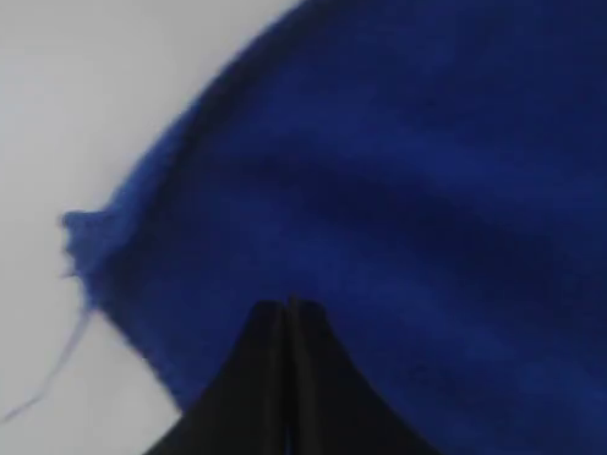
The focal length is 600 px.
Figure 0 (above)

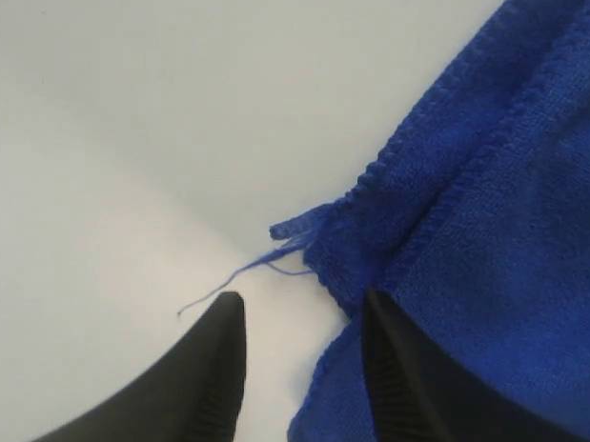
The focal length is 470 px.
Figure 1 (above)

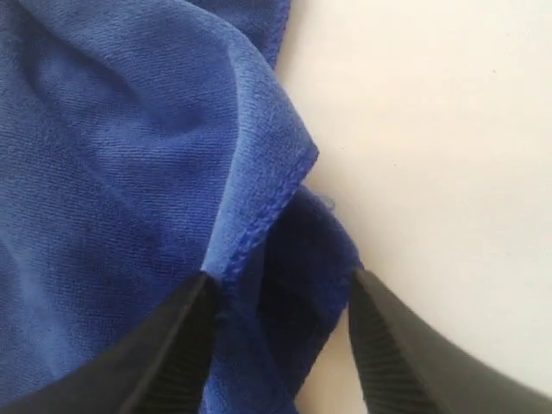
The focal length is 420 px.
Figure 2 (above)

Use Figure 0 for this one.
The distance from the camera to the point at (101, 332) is 6.7 in.
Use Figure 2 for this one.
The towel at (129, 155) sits 6.2 in from the camera.
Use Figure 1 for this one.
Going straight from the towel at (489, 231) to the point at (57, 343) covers 5.8 in.
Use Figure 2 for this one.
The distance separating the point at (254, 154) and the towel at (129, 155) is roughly 2.5 in.
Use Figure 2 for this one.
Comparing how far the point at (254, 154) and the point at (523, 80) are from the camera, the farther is the point at (523, 80).
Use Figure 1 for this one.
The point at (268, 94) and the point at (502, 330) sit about 4.1 in from each other.
